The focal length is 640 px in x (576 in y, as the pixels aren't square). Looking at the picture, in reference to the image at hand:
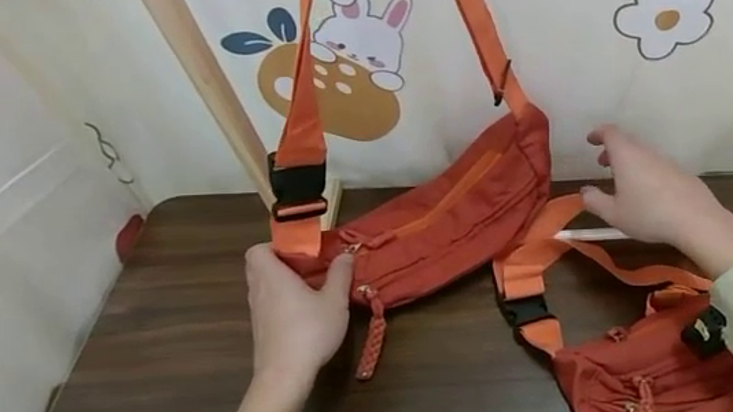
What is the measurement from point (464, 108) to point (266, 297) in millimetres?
264

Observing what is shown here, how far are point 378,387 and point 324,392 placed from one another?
4.8 cm

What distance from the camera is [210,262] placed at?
730 mm

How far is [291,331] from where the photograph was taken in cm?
51.1

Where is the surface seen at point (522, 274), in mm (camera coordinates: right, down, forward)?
(142, 71, 584)

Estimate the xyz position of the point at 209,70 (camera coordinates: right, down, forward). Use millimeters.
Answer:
(-108, -109, 509)

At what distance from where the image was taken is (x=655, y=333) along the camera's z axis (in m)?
0.505

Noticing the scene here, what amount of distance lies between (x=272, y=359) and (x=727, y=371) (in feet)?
1.129

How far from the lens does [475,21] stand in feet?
1.521

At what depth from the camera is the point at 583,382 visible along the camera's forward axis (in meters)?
0.512

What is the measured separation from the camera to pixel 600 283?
588 mm

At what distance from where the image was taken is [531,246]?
607 millimetres

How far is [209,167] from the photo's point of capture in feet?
2.390

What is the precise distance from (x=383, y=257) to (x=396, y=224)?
0.041 meters

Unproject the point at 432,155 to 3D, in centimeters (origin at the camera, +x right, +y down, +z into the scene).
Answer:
(7.2, -6.2, 71.1)

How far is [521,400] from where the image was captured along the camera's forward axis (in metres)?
0.548

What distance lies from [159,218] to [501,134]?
0.414 meters
